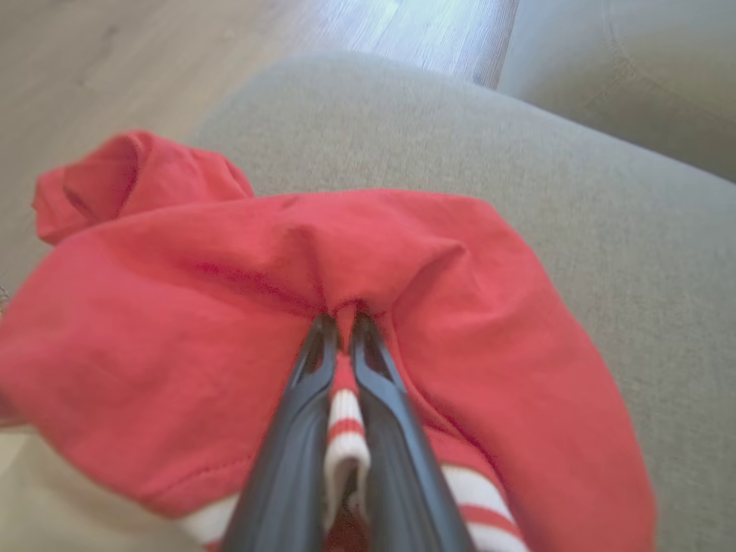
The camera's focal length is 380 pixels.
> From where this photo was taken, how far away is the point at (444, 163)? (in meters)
About 0.190 m.
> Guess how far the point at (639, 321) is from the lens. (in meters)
About 0.163 m.
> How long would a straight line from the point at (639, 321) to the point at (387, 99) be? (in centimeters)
About 16.5 cm.
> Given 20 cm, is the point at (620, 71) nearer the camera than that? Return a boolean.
False
